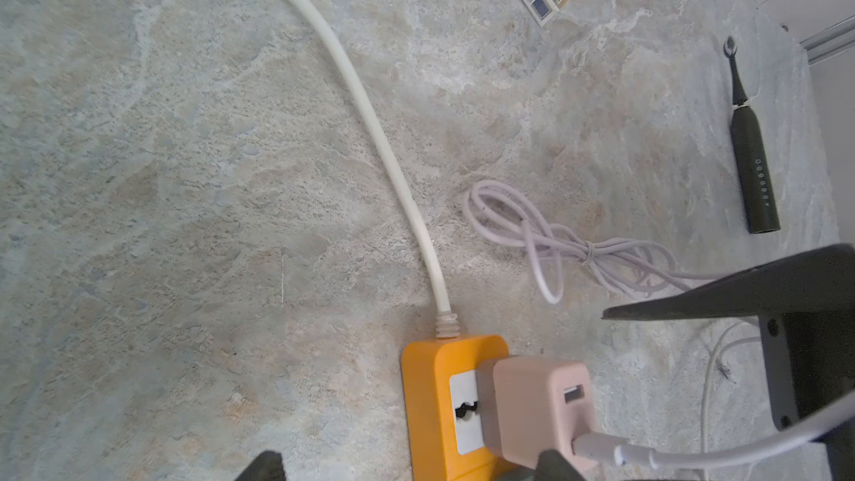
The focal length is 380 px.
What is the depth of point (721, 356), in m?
0.343
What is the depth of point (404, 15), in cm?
23.3
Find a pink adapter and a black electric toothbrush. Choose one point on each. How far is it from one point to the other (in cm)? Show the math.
Pink adapter: pixel (536, 409), depth ~ 16.3 cm
Black electric toothbrush: pixel (754, 155), depth ~ 40.7 cm
Offset in the image plane ~ 35.2 cm
Depth offset = 40.7 - 16.3 = 24.4 cm
Distance = sqrt(offset in the image plane**2 + depth offset**2) = sqrt(35.2**2 + 24.4**2) = 42.8 cm
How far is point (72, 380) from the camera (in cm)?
13.6
